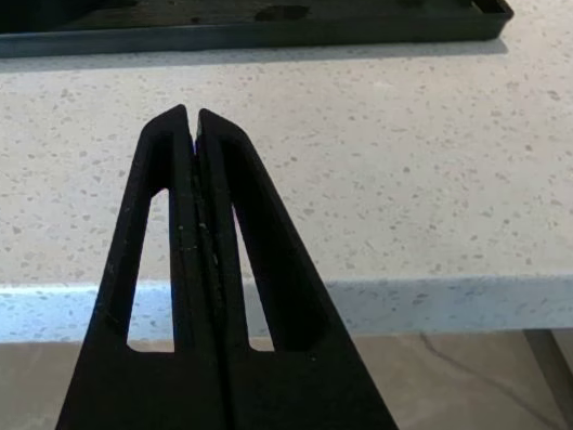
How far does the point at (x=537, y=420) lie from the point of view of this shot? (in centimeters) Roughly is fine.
Around 123 cm.
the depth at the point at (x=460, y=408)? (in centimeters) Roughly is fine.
The camera is 123 cm from the point at (x=460, y=408).
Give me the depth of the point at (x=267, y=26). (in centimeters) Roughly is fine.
Depth: 39 cm.
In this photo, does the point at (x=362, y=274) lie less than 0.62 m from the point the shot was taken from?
Yes.
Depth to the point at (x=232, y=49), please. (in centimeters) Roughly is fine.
Roughly 40 cm from the viewpoint.
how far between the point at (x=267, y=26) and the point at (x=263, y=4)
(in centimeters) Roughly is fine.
About 3 cm, straight-line.
